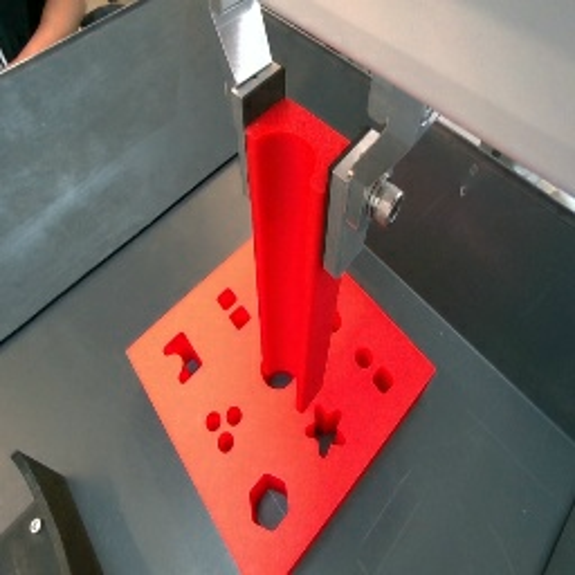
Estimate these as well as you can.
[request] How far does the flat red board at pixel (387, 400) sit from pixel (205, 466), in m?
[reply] 0.178
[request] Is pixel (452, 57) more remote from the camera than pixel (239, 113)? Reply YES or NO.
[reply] NO
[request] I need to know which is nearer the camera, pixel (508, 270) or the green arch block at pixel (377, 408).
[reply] Not found
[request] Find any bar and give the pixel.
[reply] (288, 261)
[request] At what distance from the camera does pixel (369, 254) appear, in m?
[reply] 0.475
